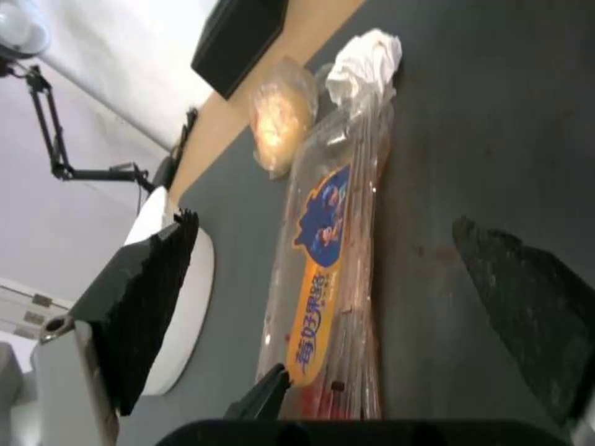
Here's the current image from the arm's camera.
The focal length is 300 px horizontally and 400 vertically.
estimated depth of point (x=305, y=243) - 24 centimetres
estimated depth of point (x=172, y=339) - 37 centimetres
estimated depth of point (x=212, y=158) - 62 centimetres
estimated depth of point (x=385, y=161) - 25 centimetres
